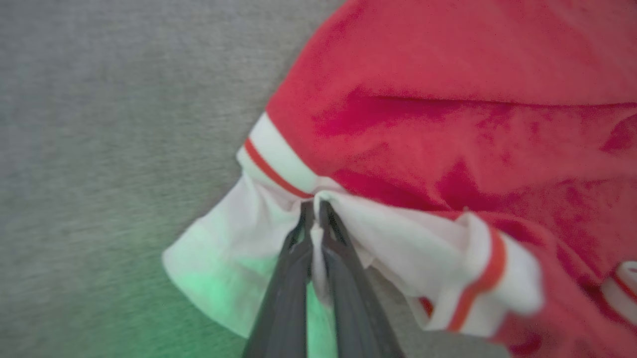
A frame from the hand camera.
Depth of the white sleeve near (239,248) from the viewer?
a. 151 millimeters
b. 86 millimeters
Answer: b
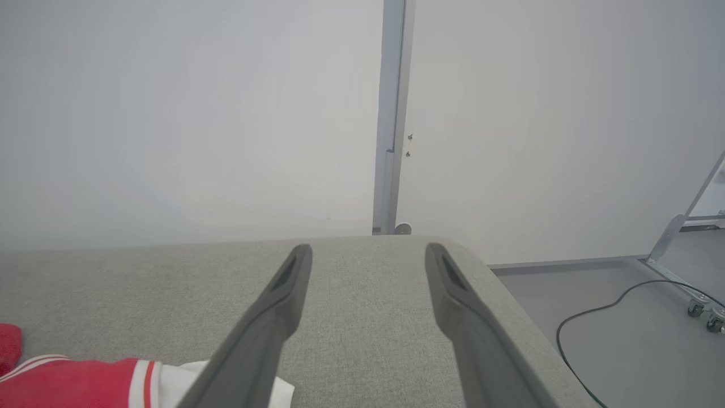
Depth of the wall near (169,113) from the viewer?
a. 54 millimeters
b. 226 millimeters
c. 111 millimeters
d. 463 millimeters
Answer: d
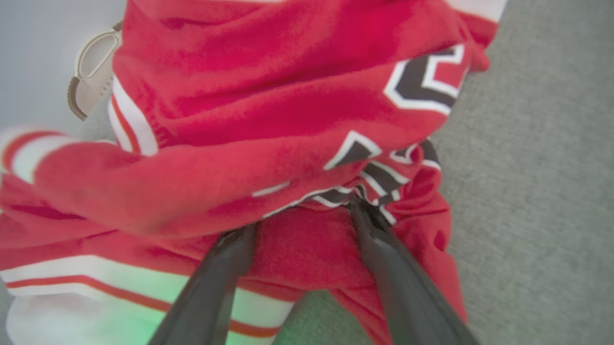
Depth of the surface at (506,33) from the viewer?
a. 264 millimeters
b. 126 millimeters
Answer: b
